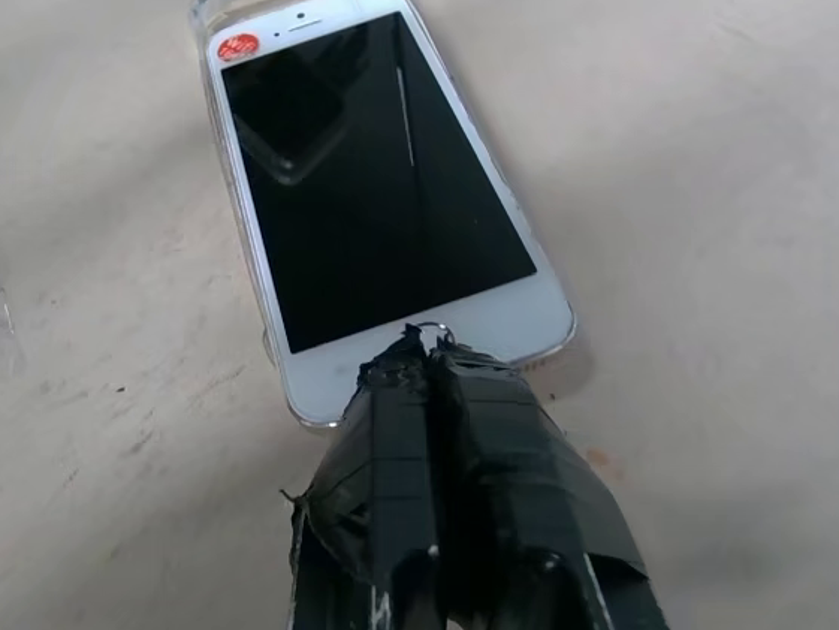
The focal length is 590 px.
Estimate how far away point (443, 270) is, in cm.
12.3
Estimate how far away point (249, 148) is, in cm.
14.3
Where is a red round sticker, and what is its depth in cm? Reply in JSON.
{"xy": [246, 44], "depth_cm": 15.8}
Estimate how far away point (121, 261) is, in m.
0.14
